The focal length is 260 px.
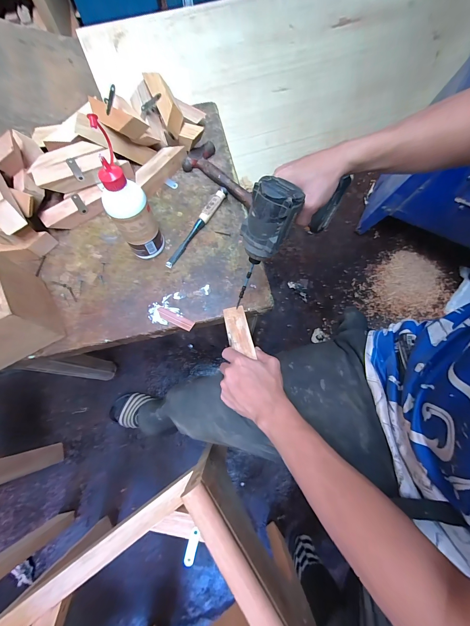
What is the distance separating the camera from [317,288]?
110.4cm

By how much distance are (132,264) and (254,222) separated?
0.325 metres

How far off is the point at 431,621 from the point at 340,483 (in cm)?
10.2

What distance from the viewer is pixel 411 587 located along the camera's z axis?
0.207 meters

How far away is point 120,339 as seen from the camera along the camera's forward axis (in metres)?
0.500

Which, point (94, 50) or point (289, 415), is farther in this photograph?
point (94, 50)

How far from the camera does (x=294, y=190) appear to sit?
320 millimetres

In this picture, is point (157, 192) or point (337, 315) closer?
point (157, 192)

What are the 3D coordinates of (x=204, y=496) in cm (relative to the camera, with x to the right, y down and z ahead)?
(-4.4, 26.1, 36.5)

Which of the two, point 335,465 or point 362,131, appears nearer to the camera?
point 335,465

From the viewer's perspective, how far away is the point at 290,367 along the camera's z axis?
1.473 ft

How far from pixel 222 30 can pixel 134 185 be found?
974mm

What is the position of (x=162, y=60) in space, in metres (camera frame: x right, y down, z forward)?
(-0.283, -0.984, 1.002)

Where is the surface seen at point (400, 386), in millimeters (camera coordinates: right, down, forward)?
(248, 110, 384)

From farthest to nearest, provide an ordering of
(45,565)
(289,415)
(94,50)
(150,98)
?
(94,50) → (45,565) → (150,98) → (289,415)

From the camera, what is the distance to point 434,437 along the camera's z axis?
0.307m

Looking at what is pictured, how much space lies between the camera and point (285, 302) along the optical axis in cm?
107.8

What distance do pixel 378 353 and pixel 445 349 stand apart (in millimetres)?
97

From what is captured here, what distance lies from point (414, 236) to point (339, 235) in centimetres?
35.7

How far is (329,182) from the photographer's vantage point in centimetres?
33.1

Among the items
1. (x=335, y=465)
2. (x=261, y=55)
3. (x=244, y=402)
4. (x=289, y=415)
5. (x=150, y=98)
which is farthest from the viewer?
(x=261, y=55)

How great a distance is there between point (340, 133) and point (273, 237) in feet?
4.326

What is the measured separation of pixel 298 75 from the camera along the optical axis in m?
1.102
